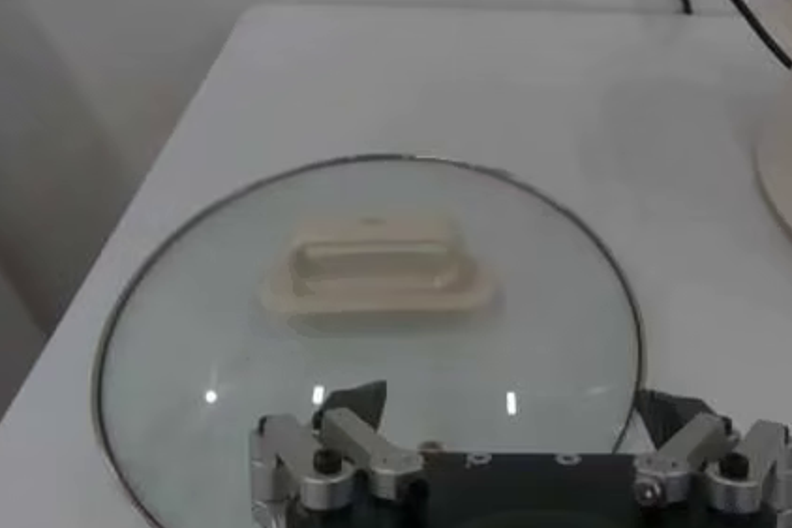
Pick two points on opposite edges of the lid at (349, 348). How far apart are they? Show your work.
Actual size ~ 28.8 cm
Opposite edges: (103, 444), (605, 250)
Apparent size = sqrt((605 - 103)**2 + (444 - 250)**2) = 538 px
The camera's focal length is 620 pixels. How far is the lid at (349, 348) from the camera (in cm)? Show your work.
Distance from the camera = focal length * actual size / apparent size = 620 * 28.8 / 538 = 33.2 cm
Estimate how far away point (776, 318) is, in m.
0.366
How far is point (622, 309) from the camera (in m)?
0.356
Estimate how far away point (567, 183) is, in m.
0.447
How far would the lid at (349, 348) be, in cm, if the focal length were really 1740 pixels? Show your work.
Distance from the camera = focal length * actual size / apparent size = 1740 * 28.8 / 538 = 93.1 cm
